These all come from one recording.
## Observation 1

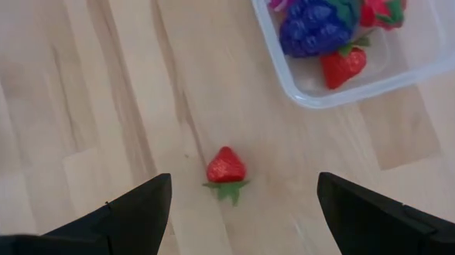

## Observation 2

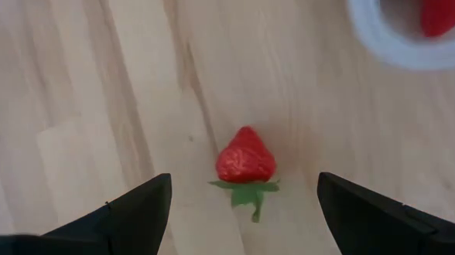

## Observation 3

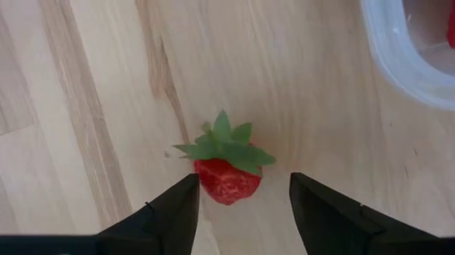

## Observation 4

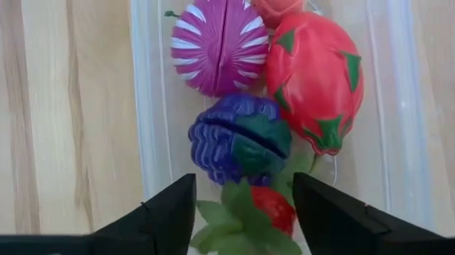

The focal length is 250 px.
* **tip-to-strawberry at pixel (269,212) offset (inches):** right 0.3, down 0.2 and back 0.6
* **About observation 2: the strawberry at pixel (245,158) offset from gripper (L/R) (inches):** right 0.1
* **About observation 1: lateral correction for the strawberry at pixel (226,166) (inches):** left 0.2
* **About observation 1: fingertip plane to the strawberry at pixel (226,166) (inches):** 3.2
